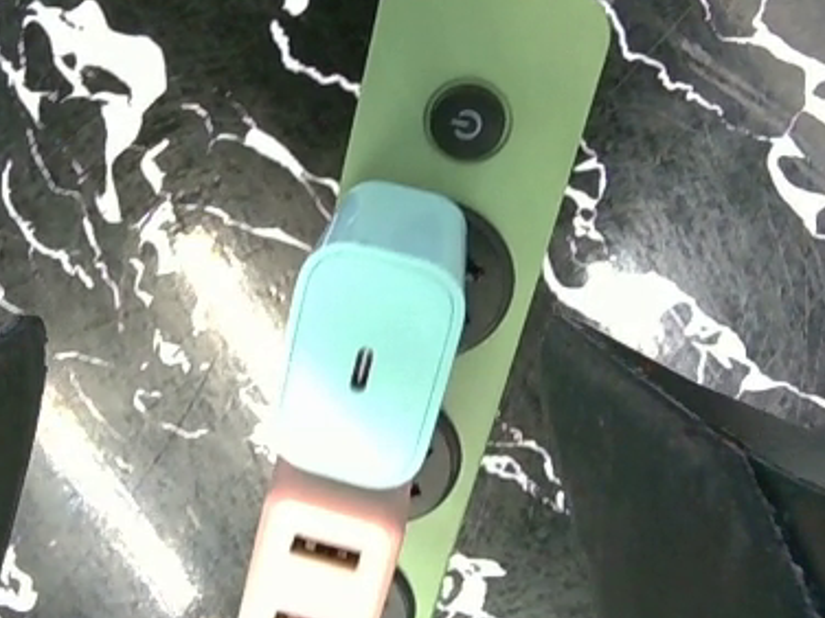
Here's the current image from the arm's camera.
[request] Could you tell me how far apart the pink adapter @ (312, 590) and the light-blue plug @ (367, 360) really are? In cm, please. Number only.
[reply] 4.7
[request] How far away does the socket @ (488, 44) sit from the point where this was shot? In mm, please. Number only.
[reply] 169
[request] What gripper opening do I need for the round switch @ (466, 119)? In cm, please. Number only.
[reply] 1.6
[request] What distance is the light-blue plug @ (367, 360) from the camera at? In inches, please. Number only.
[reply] 5.6
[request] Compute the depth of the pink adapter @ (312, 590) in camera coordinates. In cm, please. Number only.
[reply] 15.6
